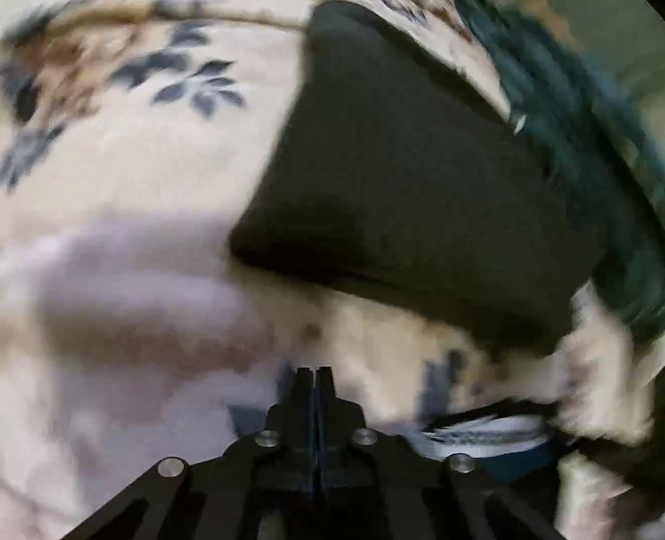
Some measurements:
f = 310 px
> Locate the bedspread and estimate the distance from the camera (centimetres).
(128, 178), 10.2 centimetres
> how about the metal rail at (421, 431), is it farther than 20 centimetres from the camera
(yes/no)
Not visible.
